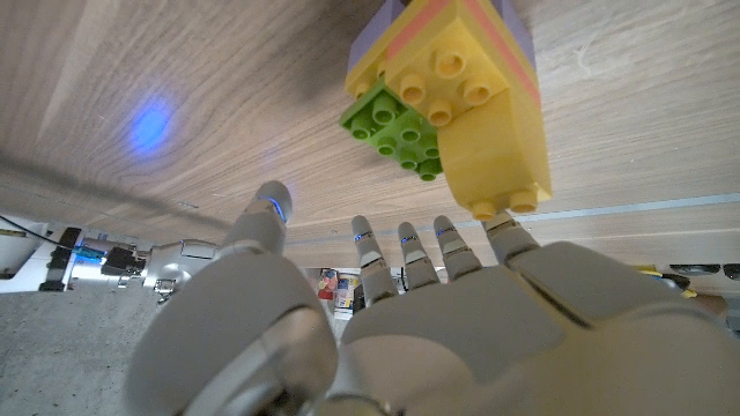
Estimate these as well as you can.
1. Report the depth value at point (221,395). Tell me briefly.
Roughly 4.6 centimeters from the viewpoint.
